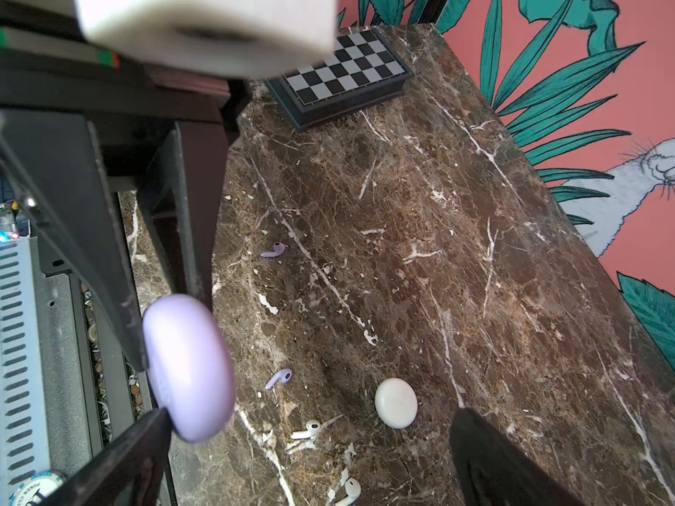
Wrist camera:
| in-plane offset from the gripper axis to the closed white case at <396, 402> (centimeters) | 9.9 right and 19.2 down |
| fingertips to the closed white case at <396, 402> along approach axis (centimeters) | 16.1 |
